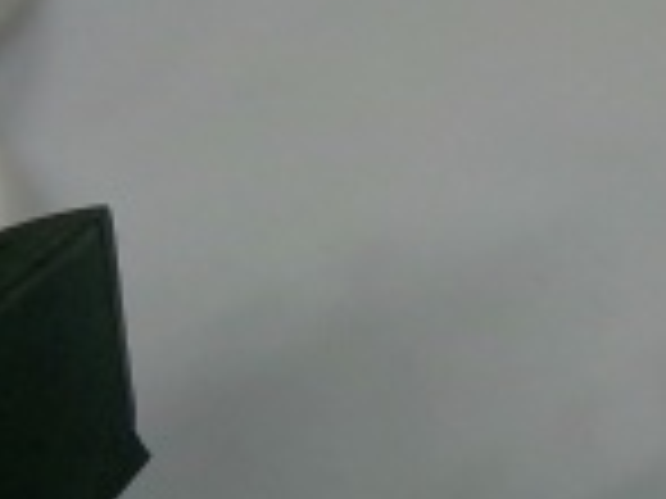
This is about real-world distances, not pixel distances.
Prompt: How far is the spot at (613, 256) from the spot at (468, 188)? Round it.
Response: approx. 4cm

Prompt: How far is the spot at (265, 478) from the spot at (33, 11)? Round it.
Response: approx. 13cm

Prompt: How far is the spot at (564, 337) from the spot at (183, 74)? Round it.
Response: approx. 11cm

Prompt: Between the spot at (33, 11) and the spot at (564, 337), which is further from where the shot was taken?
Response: the spot at (33, 11)

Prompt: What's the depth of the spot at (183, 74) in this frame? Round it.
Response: approx. 24cm

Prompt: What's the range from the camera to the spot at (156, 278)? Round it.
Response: approx. 21cm

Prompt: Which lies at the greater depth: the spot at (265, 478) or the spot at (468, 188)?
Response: the spot at (468, 188)

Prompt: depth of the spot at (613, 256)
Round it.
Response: approx. 22cm

